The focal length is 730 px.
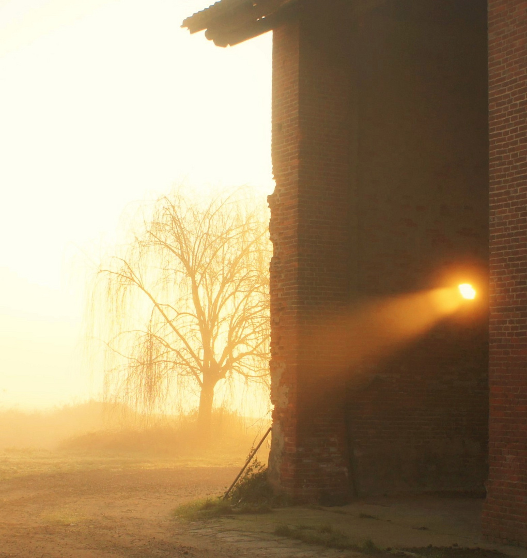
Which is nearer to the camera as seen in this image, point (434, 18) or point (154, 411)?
point (434, 18)

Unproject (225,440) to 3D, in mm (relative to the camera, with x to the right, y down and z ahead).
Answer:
(-1121, 4767, 21438)

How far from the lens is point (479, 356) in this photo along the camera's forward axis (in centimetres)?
1170

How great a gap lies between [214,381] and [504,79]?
14.7m

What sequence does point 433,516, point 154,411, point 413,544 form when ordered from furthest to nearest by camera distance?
point 154,411 → point 433,516 → point 413,544

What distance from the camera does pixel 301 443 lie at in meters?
10.3

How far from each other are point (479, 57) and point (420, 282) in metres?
4.15

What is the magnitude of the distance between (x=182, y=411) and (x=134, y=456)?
1807 mm

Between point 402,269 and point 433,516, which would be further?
point 402,269

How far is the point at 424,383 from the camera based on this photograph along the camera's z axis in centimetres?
1127

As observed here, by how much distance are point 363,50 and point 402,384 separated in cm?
534

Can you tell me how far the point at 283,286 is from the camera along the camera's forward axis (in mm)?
10766

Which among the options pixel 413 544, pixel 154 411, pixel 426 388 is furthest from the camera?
pixel 154 411

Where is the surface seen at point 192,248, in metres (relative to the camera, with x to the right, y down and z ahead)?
(-2.08, -0.90, 21.25)

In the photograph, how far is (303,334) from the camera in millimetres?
10484

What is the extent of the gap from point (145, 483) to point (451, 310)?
264 inches

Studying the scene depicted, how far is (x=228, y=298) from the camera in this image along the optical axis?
2148cm

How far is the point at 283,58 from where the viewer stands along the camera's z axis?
11.2 metres

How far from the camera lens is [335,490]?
33.9 feet

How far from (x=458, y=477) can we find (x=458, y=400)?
1184mm

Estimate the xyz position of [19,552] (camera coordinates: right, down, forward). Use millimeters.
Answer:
(-2497, 2804, 7441)

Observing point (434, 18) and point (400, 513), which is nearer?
point (400, 513)

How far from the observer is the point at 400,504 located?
33.6 feet
